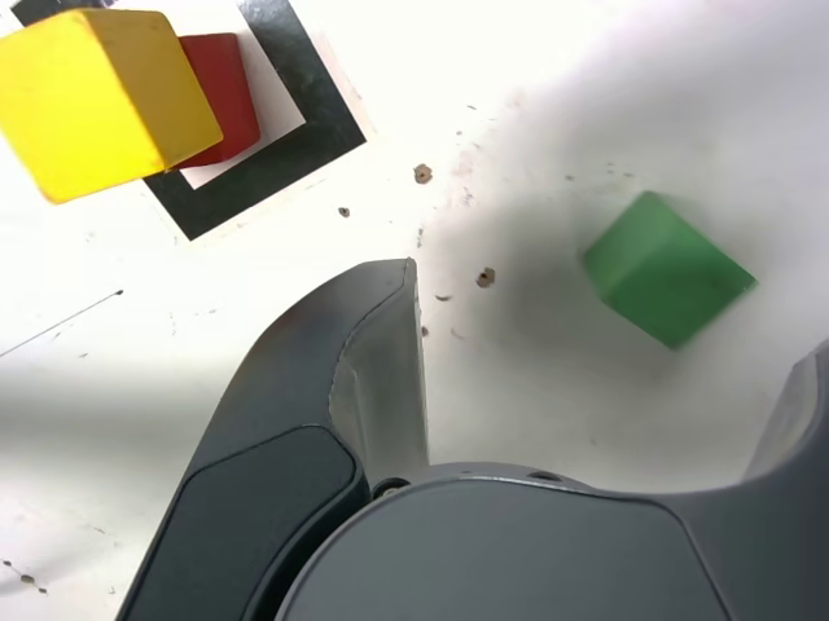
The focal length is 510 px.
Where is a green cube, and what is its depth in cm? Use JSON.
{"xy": [667, 267], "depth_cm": 18.4}
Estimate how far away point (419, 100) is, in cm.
19.8
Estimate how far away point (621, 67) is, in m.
0.19
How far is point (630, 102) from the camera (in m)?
0.19
